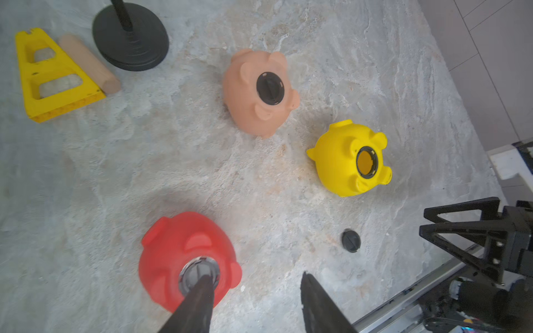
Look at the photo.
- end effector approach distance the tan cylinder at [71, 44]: 26.5 centimetres.
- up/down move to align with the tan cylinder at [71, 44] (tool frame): Up: 12.6 centimetres.
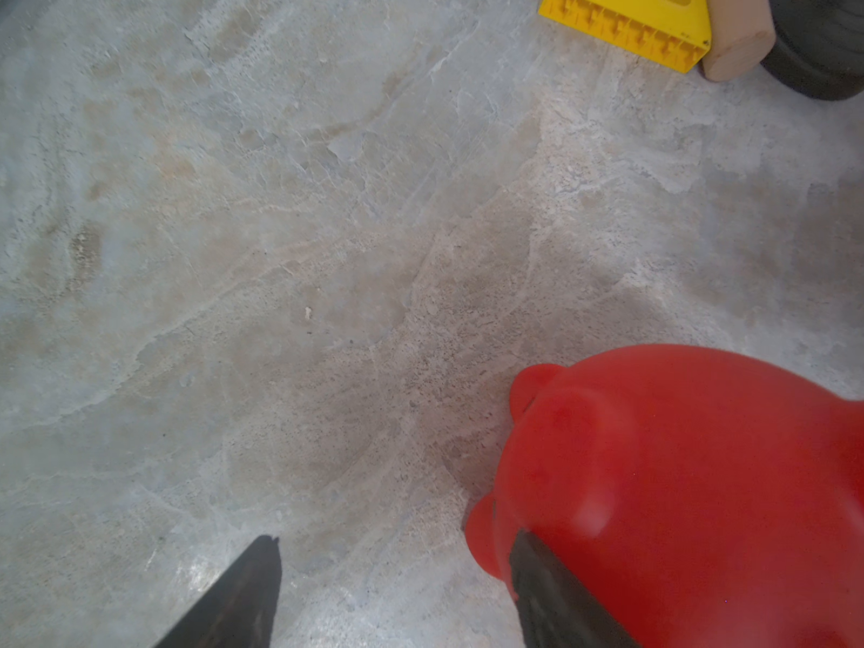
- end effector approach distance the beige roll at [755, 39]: 17.6 centimetres.
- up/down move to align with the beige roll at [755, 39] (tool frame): Up: 13.5 centimetres.
